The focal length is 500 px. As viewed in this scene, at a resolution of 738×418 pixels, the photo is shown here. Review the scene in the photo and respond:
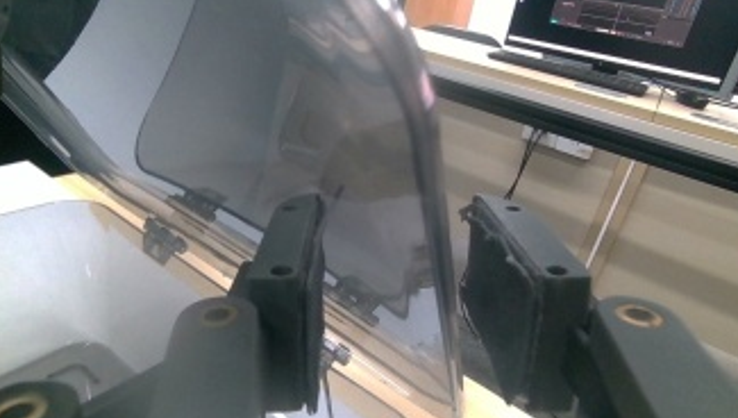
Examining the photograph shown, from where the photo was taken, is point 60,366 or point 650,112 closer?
point 60,366

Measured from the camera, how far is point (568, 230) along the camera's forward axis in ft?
4.249

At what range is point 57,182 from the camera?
46.8 cm

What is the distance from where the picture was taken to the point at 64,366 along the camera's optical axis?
28.2 cm

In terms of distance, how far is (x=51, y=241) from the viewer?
26.1 cm

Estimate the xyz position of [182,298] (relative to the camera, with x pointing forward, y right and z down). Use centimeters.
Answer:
(24.3, -9.3, 4.5)

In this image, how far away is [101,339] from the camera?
0.304 metres

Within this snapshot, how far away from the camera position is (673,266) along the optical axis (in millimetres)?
1203

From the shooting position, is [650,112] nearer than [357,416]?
No

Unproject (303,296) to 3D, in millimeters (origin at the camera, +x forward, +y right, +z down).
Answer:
(72, -10, 13)

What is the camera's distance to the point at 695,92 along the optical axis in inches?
52.75

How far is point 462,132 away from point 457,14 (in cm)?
283.1

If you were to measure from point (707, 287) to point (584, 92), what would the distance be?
1.774 ft

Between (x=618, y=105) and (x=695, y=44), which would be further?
(x=695, y=44)

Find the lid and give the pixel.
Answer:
[271,78]

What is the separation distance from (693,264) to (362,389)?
125.6cm

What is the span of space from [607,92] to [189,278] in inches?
49.83

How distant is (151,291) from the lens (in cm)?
25.9
